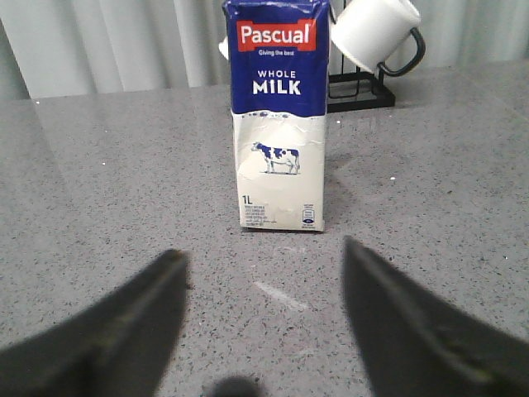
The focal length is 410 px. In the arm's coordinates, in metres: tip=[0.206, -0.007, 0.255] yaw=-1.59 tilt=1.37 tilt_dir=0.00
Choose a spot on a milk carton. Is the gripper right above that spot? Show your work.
Milk carton: pixel (278, 39)
Going straight down, the gripper lands: below the image
Gap right in the image ≈ 0.011 m
Gap up in the image ≈ 0.209 m
Image right, in the arm's axes = (cos(yaw), sin(yaw)) = (cos(-1.59), sin(-1.59)) = (-0.019, -1.000)
Image up, in the arm's axes = (-sin(yaw), cos(yaw)) = (1.000, -0.019)
Move = gap right × image right + gap up × image up = 0.011 × (-0.019, -1.000) + 0.209 × (1.000, -0.019) = (0.209, -0.015) m
Target = tip + move = (0.206, -0.007) + (0.209, -0.015) = (0.415, -0.022) m
Distance to move = √(0.209² + (-0.015)²) = 0.210 m
Lined up (within 0.02 m)? 0.210 ≥ 0.02, so no
